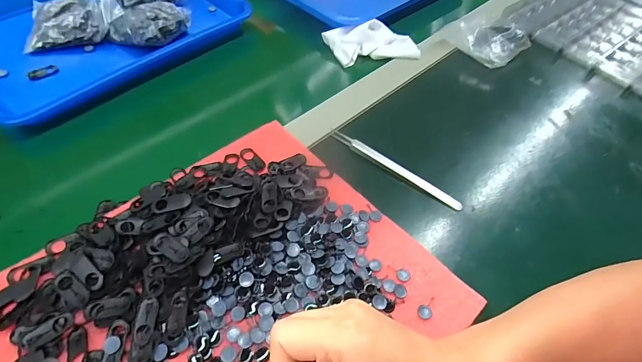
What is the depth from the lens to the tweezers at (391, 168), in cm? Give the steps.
Edge pixels: (333, 132), (462, 209)
True size parallel to the image plane ≈ 15.2 cm
Size in the image = √((462 − 333)² + (209 − 132)²) = 150 px
Focal length ≈ 370 px
Depth = focal length × true size / size in the image = 370 × 15.2 / 150 = 37.5 cm
